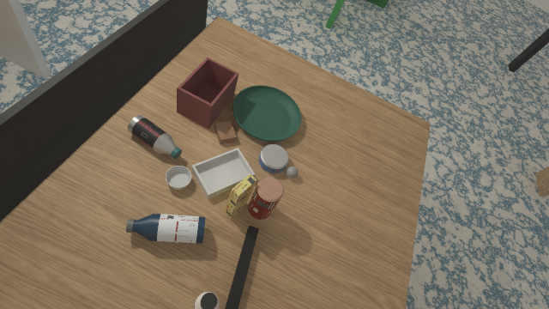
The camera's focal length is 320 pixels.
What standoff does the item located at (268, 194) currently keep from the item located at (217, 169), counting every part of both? about 5.2 centimetres
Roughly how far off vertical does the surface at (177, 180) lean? about 90 degrees
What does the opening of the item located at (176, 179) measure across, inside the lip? about 6.1 centimetres
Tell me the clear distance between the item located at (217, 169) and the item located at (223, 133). about 3.7 centimetres
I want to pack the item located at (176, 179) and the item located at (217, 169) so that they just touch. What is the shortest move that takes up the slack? about 1.2 centimetres
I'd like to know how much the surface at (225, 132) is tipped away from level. about 0 degrees
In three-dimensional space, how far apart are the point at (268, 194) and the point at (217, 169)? about 20.1 centimetres
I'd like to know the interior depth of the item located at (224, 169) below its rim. about 2.1 centimetres
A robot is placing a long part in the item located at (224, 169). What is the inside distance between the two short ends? about 13.0 centimetres
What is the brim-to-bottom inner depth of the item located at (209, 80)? about 9.7 centimetres
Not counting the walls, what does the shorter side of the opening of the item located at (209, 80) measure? about 9.3 centimetres
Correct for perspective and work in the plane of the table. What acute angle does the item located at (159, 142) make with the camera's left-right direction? about 32 degrees
